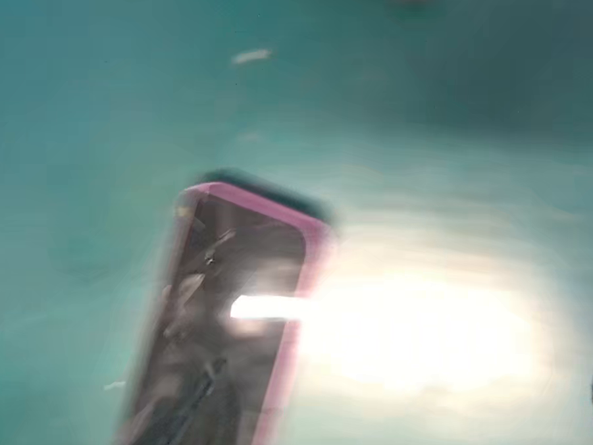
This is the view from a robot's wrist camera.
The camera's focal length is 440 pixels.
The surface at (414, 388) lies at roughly 9.0in from the camera.
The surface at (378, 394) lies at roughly 9.3in from the camera.
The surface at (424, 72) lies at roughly 7.8in from the camera.
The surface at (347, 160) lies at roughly 8.5in from the camera.
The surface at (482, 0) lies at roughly 7.2in from the camera.
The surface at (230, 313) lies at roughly 9.6in from the camera.
